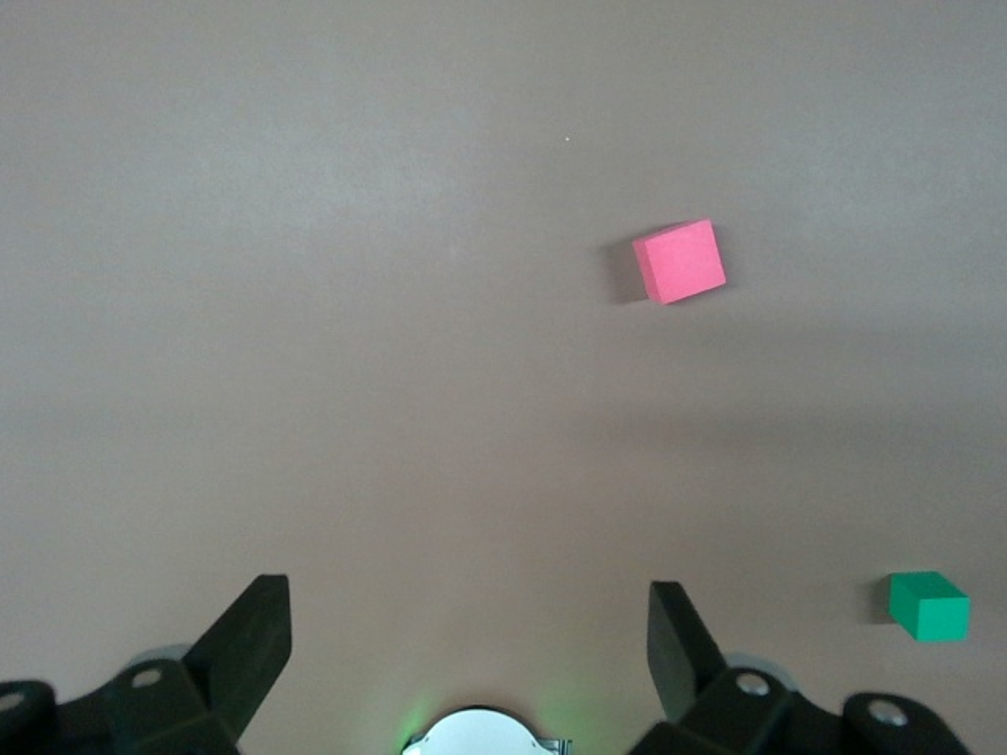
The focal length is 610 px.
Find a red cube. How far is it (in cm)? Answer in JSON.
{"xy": [680, 260], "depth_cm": 53.7}
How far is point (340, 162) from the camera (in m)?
0.581
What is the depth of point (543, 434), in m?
0.637
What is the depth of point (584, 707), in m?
0.711
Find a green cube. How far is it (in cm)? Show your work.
Pixel: (929, 606)
Opposite edges: (928, 571), (928, 642)
Apparent size = 642 − 571 = 71 px
Actual size ≈ 7.3 cm
Distance = focal length × actual size ÷ apparent size = 610 × 7.3 ÷ 71 = 62.7 cm
